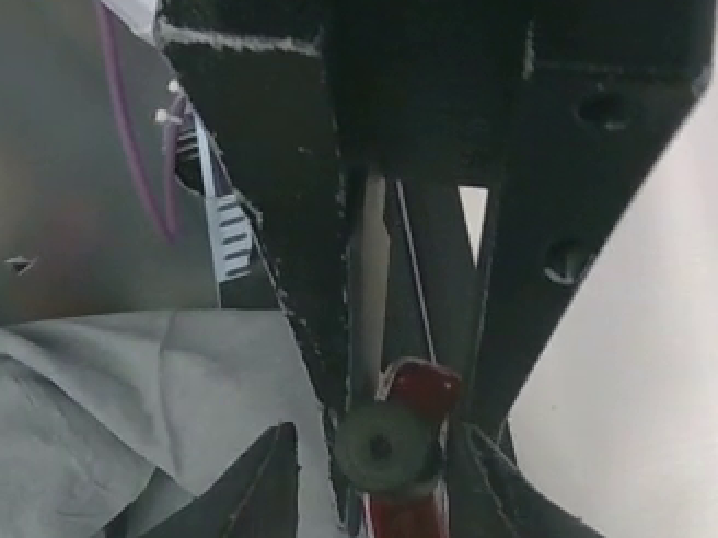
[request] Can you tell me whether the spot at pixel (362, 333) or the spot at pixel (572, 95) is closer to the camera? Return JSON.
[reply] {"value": "spot at pixel (572, 95)"}
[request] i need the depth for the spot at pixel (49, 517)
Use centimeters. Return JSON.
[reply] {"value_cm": 45.1}
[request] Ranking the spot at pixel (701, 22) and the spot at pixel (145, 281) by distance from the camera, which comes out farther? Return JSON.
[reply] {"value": "spot at pixel (145, 281)"}
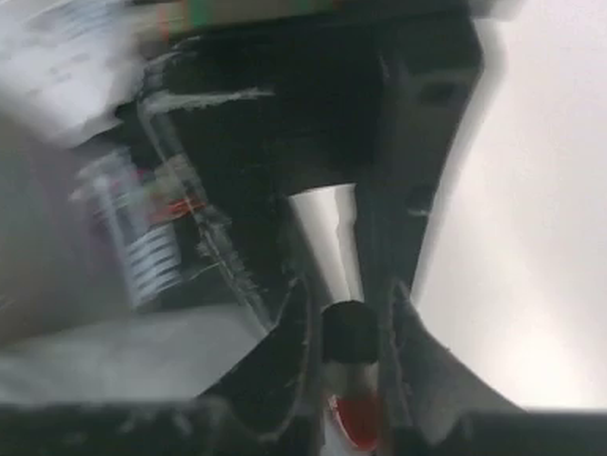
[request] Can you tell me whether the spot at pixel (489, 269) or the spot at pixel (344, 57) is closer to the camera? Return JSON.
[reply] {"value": "spot at pixel (344, 57)"}
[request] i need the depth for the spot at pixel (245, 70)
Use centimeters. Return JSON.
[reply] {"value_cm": 12.9}
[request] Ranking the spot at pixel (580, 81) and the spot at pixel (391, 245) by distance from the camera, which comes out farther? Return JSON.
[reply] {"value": "spot at pixel (580, 81)"}
